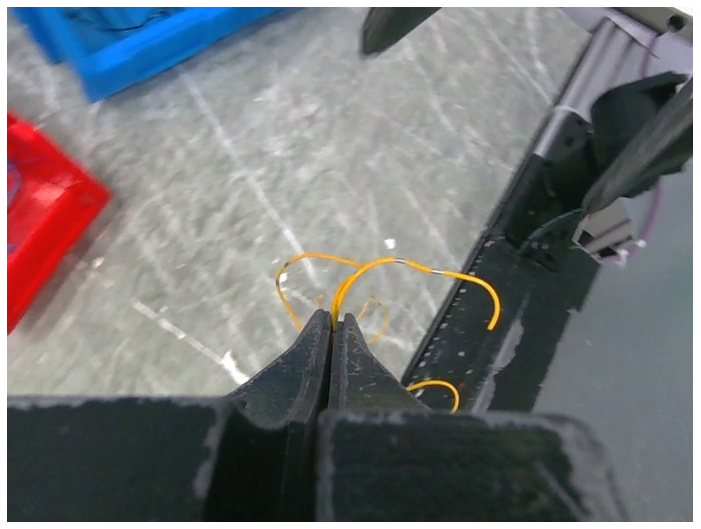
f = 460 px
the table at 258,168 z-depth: 16 inches.
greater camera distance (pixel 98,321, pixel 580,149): Pixel 580,149.
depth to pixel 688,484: 18 inches.
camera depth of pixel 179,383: 14 inches.
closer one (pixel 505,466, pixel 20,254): Pixel 505,466.
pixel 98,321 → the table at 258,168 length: 7 inches.
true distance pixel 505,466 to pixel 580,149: 20 inches.
